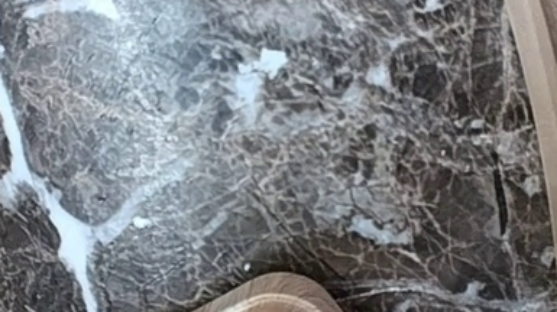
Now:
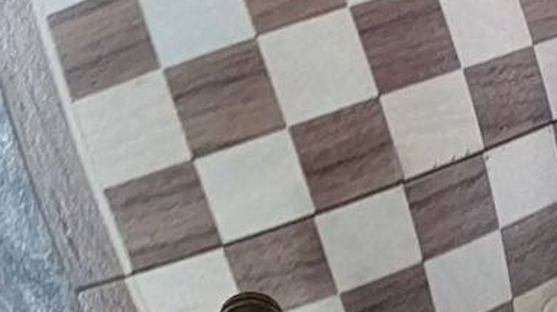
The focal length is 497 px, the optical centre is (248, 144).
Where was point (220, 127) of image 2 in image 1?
out of view
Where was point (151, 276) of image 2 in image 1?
out of view
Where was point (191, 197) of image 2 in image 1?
out of view
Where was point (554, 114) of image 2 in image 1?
out of view
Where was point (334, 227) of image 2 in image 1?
out of view
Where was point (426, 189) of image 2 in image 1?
out of view
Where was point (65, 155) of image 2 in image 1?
out of view
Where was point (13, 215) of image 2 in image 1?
out of view
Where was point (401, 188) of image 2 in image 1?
out of view
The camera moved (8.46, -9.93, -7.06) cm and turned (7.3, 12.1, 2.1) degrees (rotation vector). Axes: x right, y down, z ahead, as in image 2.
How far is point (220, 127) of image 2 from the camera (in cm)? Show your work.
In image 1: out of view, so can't triangulate
Depth by eye ≈ 15.2 cm
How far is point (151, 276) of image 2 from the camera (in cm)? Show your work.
In image 1: out of view, so can't triangulate
Depth by eye ≈ 15.6 cm
